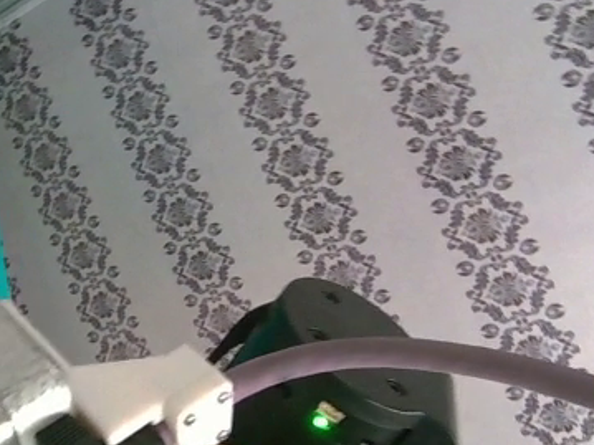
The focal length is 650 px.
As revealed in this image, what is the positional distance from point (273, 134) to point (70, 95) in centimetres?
23.6

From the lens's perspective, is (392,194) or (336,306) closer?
(336,306)

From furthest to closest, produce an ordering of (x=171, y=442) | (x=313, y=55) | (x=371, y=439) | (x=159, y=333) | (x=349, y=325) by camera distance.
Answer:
(x=159, y=333)
(x=313, y=55)
(x=349, y=325)
(x=371, y=439)
(x=171, y=442)

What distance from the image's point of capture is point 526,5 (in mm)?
568

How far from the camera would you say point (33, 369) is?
0.124m

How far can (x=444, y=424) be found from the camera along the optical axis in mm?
190

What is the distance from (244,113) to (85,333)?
30.9 cm

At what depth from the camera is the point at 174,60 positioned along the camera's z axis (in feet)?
2.153

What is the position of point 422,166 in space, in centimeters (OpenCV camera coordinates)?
(11.1, -5.0, 60.3)

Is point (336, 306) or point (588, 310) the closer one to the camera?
point (336, 306)

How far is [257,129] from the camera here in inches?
25.20

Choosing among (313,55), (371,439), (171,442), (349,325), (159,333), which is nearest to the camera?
(171,442)

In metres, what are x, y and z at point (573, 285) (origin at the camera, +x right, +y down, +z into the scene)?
(0.233, 0.054, 0.579)

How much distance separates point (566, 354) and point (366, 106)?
279 mm

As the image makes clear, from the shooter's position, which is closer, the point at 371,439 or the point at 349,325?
the point at 371,439

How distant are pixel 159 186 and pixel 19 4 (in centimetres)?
25.4

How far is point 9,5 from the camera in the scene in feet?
2.234

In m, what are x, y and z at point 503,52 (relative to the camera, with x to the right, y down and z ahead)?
(0.173, -0.144, 0.576)

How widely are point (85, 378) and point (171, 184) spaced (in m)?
0.551

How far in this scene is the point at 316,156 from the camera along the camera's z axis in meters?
0.628

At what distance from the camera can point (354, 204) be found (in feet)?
2.040

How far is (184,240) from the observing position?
0.673 metres

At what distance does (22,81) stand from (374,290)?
1.469 ft
